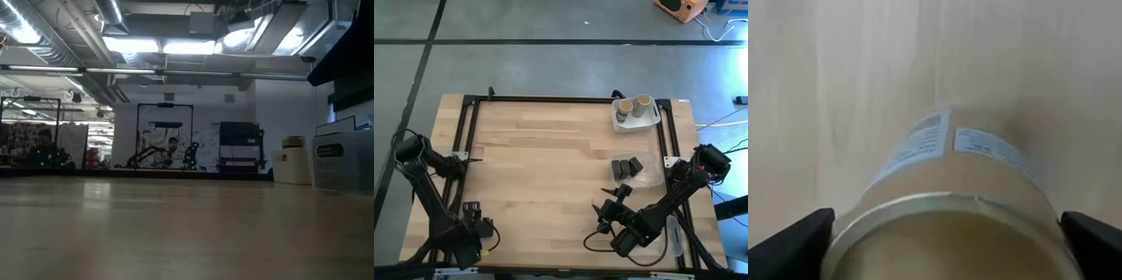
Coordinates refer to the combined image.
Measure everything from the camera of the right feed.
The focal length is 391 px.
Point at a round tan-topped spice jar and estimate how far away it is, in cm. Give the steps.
Position in the image: (952, 278)
Opposite edges: (832, 242), (1066, 242)
Span in the image = 1066 − 832 = 234 px
Physical span ≈ 4.7 cm
Distance from the camera = focal length × physical span ÷ span in the image = 391 × 4.7 ÷ 234 = 7.9 cm
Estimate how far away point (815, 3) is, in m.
0.17
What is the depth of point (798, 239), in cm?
8.3
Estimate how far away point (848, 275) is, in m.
0.08
